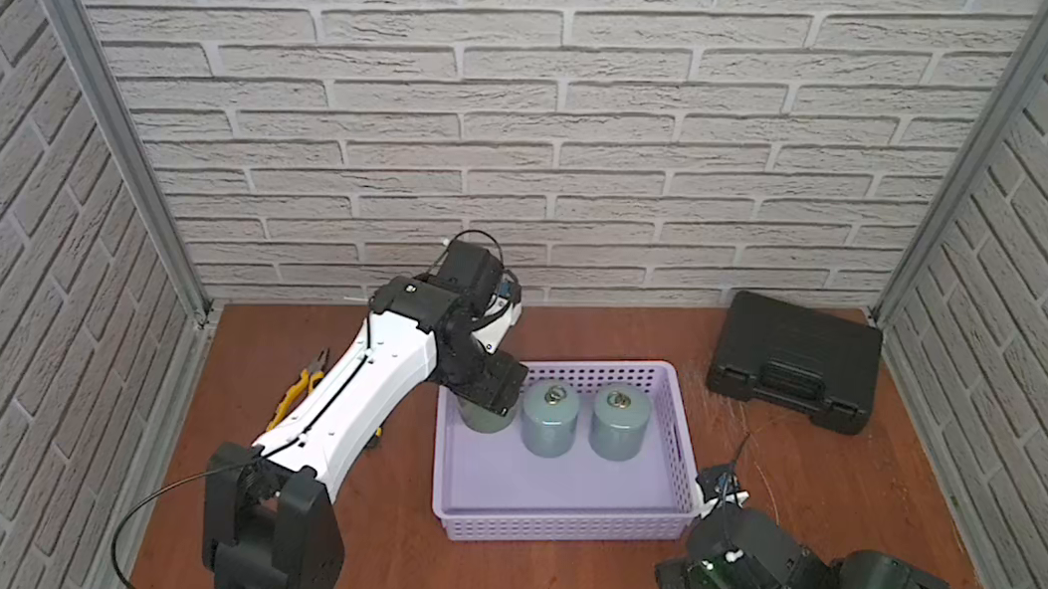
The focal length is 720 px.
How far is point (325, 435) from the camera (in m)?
0.55
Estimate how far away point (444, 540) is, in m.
0.95
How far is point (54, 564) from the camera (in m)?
0.88
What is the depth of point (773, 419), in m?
1.09
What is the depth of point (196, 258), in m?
1.19
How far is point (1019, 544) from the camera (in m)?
0.95
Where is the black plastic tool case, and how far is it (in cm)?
(825, 364), 108.6 cm
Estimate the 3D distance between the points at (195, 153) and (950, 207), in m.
1.11
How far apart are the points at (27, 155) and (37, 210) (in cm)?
6.1
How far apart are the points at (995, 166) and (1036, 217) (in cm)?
12.1
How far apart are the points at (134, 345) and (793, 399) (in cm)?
98.2
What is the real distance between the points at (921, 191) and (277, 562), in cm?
106.2
